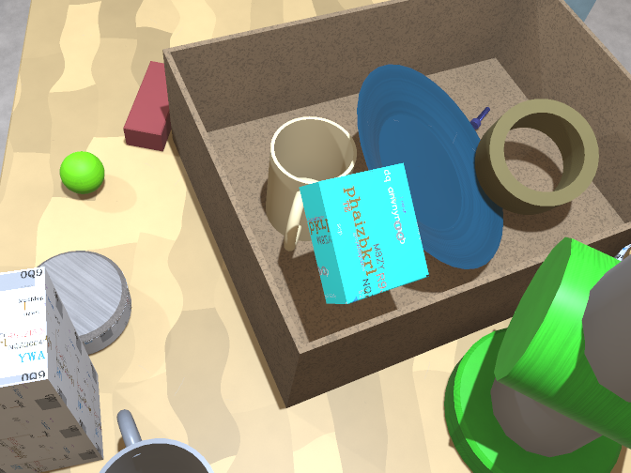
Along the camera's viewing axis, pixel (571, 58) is 67.0 centimetres out.
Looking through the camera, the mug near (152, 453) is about 43.0 centimetres away.
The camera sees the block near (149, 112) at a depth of 64.6 centimetres.
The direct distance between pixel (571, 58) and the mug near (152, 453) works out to 54.7 centimetres.
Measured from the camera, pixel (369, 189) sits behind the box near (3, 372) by 13.5 centimetres.
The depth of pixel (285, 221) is 59.6 centimetres.
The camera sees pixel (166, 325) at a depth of 56.0 centimetres.
